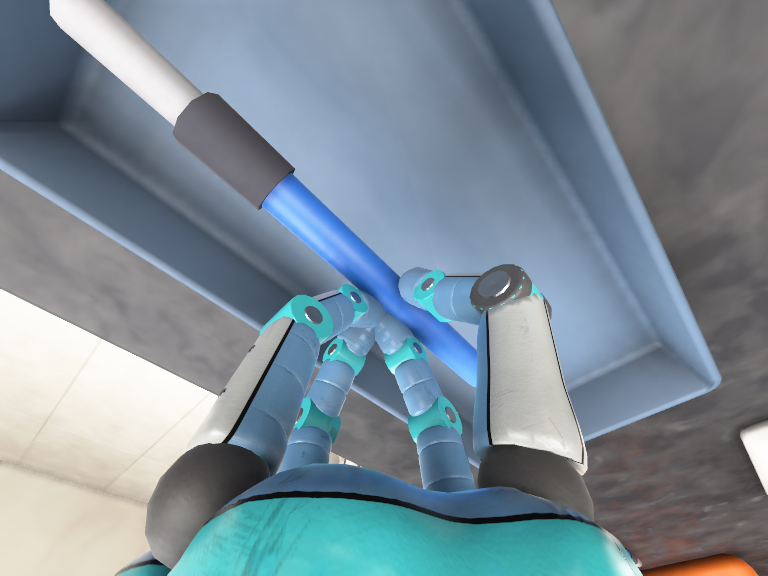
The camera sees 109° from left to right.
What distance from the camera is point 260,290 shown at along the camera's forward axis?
16.5cm

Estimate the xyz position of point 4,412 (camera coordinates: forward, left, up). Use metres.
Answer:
(1.573, 2.195, -0.720)

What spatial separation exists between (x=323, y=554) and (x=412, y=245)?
0.156m

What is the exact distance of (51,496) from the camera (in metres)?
1.903

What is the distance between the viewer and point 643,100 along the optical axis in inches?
5.45

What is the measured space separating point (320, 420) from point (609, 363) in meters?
0.248

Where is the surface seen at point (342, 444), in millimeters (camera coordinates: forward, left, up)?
(302, 46, -174)

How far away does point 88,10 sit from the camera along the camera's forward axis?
0.230 ft

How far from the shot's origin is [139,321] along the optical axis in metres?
0.209

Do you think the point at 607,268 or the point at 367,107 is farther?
the point at 607,268

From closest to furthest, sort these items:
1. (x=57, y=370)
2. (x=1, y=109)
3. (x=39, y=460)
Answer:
(x=1, y=109) < (x=57, y=370) < (x=39, y=460)

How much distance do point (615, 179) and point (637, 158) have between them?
0.068m

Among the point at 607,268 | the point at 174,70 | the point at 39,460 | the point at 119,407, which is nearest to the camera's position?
the point at 174,70

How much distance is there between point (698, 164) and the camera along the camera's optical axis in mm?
155

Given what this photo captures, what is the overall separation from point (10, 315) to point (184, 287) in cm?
183.5

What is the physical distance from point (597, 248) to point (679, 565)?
799 millimetres

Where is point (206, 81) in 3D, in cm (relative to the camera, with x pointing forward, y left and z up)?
(12.6, 8.2, 9.6)

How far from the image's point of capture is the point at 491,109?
133 millimetres

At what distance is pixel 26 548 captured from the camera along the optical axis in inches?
67.75

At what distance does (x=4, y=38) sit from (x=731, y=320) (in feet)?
1.437

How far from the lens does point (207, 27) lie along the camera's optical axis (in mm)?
116

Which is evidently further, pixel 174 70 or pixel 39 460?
pixel 39 460

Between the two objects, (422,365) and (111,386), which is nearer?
(422,365)
